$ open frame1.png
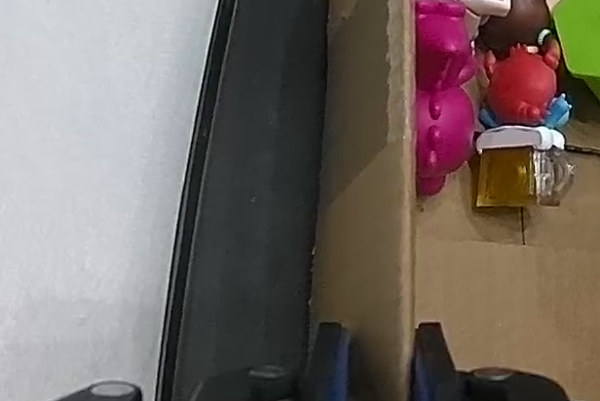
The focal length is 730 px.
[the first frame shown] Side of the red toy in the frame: right.
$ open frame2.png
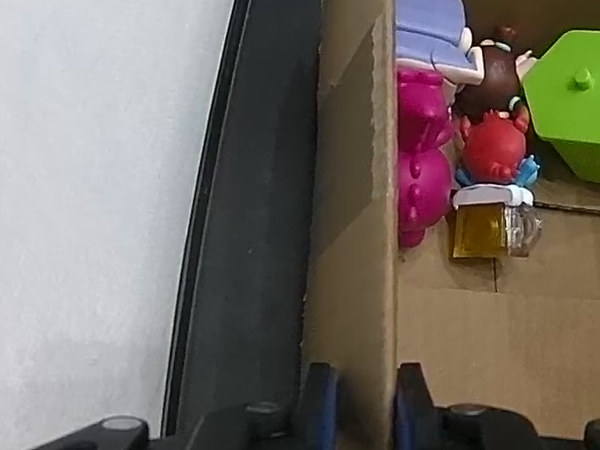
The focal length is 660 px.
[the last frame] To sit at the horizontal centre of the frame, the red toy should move left.
